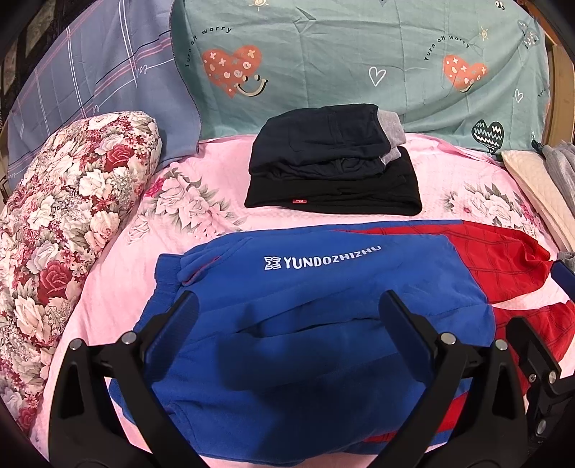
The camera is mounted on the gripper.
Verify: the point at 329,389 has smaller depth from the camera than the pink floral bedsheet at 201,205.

Yes.

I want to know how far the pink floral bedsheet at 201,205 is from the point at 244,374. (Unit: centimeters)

27 cm.

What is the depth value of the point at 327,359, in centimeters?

15 cm.

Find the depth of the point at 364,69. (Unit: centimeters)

38 cm.

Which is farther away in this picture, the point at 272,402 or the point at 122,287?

The point at 122,287.

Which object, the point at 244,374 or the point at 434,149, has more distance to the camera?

The point at 434,149.

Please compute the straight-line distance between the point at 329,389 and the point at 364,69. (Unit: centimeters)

56 cm.

